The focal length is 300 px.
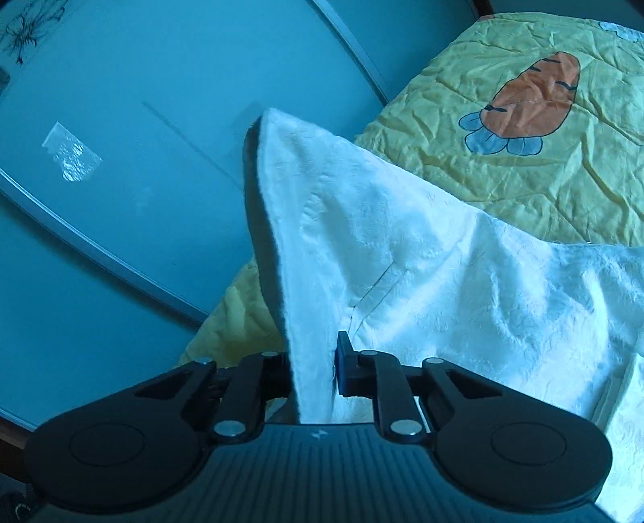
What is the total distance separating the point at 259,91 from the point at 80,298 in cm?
61.6

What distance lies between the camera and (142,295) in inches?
24.57

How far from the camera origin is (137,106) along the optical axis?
440mm

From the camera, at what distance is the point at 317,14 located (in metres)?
0.53

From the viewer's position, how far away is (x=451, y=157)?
236 millimetres

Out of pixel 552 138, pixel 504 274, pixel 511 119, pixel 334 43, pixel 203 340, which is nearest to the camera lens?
pixel 504 274

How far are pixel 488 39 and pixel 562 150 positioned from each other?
0.29 metres

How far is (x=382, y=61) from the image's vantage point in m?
0.69

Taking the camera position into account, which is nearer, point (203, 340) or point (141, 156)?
point (203, 340)

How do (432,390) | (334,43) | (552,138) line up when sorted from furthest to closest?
(334,43) > (552,138) > (432,390)

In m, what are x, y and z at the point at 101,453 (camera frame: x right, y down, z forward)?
(-0.044, 0.037, 0.040)

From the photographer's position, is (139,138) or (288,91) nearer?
(139,138)

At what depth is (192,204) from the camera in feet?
1.94

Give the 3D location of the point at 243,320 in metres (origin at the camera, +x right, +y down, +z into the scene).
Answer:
(-0.074, 0.049, 0.287)

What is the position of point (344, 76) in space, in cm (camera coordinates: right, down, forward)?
(6.3, -48.5, 64.2)

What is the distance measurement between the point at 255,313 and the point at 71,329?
608 millimetres

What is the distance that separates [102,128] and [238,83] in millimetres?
294

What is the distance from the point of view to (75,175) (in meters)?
0.42

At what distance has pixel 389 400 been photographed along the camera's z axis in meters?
0.07

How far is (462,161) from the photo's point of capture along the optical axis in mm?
227

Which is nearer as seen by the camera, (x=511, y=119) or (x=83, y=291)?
(x=511, y=119)

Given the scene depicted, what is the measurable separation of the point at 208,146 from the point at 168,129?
9.6 centimetres
